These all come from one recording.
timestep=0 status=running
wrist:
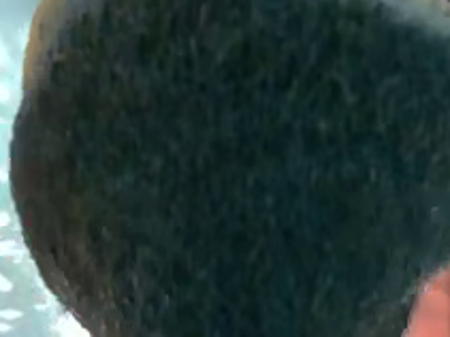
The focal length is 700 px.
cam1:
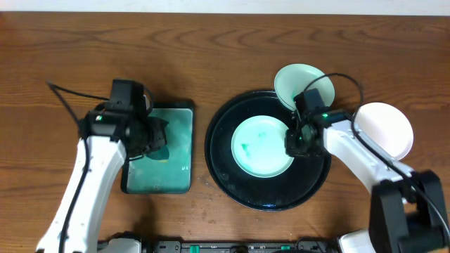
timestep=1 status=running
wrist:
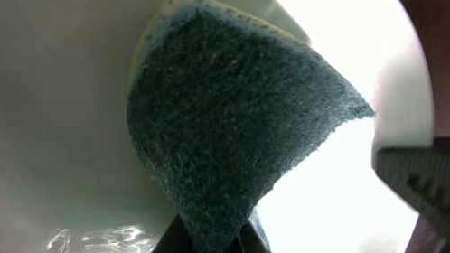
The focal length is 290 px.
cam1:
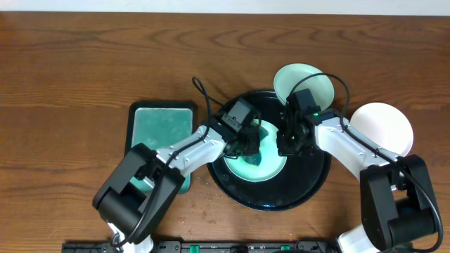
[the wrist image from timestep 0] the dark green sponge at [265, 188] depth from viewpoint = 8 centimetres
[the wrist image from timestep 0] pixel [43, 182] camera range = 8 centimetres
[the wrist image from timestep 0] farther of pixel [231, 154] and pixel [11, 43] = pixel [11, 43]
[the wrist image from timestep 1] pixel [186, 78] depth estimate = 7 centimetres
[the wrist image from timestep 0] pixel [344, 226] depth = 8 centimetres
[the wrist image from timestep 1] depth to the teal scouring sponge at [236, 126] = 7 centimetres
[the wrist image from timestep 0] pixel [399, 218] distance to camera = 8 centimetres
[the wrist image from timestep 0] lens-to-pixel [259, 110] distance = 7 centimetres
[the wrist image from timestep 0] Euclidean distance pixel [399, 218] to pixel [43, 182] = 4 centimetres
